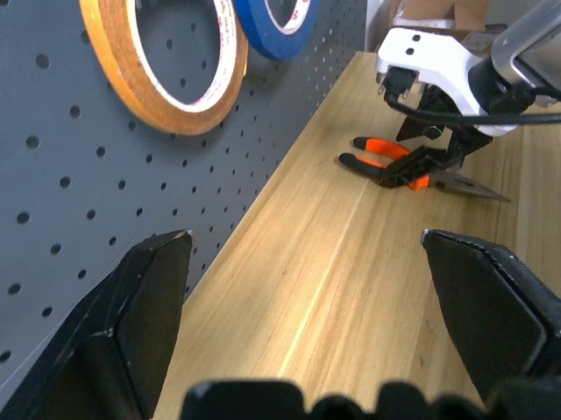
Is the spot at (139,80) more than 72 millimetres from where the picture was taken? Yes.
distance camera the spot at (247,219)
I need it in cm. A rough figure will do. From the lens, the spot at (247,219) is about 35 centimetres away.
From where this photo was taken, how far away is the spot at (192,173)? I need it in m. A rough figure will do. The camera sees the spot at (192,173) at a depth of 0.27 metres.
